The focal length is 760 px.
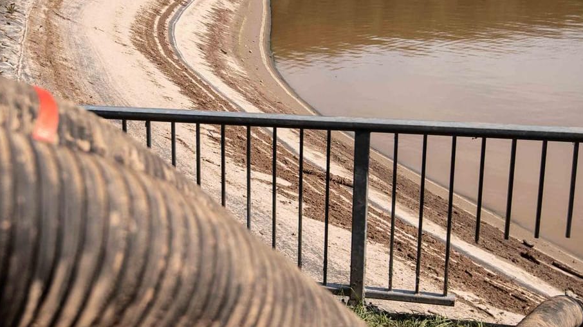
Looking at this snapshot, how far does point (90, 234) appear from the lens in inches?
65.5

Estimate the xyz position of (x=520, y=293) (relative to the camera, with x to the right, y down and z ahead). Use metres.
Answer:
(2.11, 1.21, 7.62)

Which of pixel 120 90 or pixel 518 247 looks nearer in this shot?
pixel 518 247

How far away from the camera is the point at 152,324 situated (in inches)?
73.3

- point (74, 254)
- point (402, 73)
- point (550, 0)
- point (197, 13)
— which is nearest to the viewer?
point (74, 254)

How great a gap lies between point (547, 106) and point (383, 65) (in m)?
5.80

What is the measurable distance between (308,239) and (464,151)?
6942 millimetres

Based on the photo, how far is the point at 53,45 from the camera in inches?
634

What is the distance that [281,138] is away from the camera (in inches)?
512

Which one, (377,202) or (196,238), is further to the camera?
(377,202)

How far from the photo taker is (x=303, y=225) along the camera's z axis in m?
8.47

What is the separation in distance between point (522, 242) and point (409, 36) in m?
19.4

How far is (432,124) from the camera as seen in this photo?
16.4 ft

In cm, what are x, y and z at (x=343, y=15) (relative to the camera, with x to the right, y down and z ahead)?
(224, -654, 3388)

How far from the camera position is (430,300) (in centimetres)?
540

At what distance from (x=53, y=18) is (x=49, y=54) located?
396 centimetres

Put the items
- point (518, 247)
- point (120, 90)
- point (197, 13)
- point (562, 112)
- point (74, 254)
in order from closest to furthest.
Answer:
point (74, 254) < point (518, 247) < point (120, 90) < point (562, 112) < point (197, 13)

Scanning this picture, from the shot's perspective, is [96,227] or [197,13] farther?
[197,13]

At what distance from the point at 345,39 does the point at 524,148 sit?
14.3 metres

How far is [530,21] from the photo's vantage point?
32444 millimetres

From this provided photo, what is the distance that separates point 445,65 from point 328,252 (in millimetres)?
16463

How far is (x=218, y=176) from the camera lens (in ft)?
31.9

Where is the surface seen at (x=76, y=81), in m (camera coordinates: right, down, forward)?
(-4.12, -1.57, 14.15)
